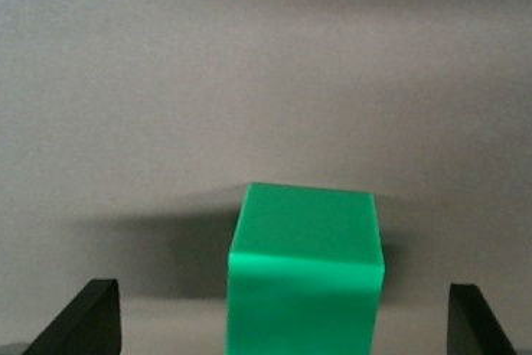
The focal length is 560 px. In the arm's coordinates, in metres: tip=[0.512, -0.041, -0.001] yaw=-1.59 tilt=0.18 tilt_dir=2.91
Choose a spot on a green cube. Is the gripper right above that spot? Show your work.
Green cube: at (307, 267)
Going straight down, the gripper lands at: (285, 318)
Gap right in the picture: about 0.010 m
Gap up in the picture: about 0.039 m
Picture right, in the arm's axes = (cos(yaw), sin(yaw)) = (cos(-1.59), sin(-1.59)) = (-0.019, -1.000)
Picture up, in the arm's axes = (-sin(yaw), cos(yaw)) = (1.000, -0.019)
Move = gap right * picture right + gap up * picture up = 0.010 * (-0.019, -1.000) + 0.039 * (1.000, -0.019) = (0.039, -0.011) m
Goal = tip + move = (0.512, -0.041) + (0.039, -0.011) = (0.551, -0.052) m
Distance to move = sqrt(0.039^2 + (-0.011)^2) = 0.041 m
Lined up (within 0.02 m)? 0.041 >= 0.02, so no
